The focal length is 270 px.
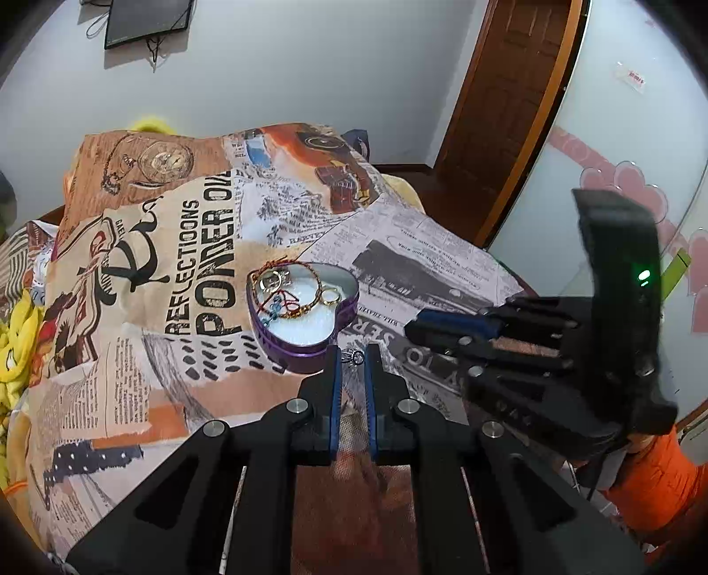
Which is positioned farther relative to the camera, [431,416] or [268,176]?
[268,176]

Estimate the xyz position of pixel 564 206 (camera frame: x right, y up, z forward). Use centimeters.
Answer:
(89.7, 33.9, 87.7)

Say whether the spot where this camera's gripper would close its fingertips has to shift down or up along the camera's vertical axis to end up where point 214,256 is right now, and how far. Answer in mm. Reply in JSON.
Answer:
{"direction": "up", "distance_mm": 64}

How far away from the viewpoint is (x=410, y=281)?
30.1cm

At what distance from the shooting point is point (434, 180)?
7.111 ft

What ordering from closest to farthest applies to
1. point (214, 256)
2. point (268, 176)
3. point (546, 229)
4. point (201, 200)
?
1. point (214, 256)
2. point (201, 200)
3. point (268, 176)
4. point (546, 229)

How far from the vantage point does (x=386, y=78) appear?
1.37 metres

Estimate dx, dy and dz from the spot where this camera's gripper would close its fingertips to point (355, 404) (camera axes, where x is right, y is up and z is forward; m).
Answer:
(0.000, -0.044, 0.036)

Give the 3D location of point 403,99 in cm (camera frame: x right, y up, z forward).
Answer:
(33.9, 129.5, 156.1)

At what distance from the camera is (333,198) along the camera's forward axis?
16.66 inches

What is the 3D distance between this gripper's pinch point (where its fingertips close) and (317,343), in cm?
7.1

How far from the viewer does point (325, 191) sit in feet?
1.36

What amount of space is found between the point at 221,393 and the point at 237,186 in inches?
11.78

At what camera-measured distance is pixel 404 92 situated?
1513 mm

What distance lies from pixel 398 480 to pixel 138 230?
0.35 m

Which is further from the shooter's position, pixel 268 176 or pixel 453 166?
pixel 453 166

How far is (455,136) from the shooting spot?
1829mm

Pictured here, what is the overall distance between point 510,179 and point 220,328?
127.3cm

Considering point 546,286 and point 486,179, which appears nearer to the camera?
point 546,286

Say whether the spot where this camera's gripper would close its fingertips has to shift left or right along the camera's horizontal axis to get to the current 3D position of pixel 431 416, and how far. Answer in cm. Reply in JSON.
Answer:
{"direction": "right", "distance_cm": 2.3}

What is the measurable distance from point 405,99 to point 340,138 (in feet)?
4.21

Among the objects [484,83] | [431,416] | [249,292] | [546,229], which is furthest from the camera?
[484,83]

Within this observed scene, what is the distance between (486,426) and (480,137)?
2.13 metres

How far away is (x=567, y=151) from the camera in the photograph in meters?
0.78

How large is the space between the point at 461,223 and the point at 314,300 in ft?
5.82

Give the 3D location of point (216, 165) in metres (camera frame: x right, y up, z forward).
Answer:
(-0.293, 0.254, 0.483)

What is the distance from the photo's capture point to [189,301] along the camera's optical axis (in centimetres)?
21.2
